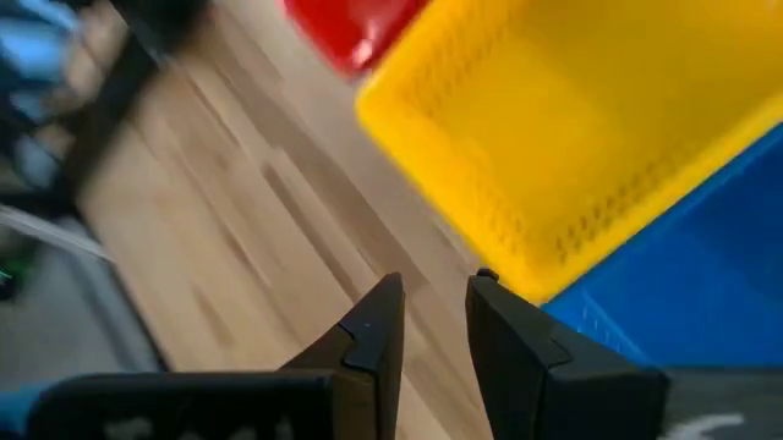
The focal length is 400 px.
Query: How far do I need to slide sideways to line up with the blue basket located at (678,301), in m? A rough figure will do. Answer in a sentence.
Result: Lining my fingers up with the blue basket located at (678,301) takes a sideways move of 0.12 m to the right.
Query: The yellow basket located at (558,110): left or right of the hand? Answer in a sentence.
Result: To line up with the yellow basket located at (558,110), the gripper must shift right.
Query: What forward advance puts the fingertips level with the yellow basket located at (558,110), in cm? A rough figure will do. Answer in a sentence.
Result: Only counting the approach direction, the yellow basket located at (558,110) is forward of the fingertip plane by 11 cm.
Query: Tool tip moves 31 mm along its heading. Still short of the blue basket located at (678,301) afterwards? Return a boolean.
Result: true
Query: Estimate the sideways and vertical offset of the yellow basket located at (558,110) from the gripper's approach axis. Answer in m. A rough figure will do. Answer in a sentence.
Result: The alignment correction needed for the yellow basket located at (558,110) in the gripper frame is 0.07 m to the right and 0.04 m up.
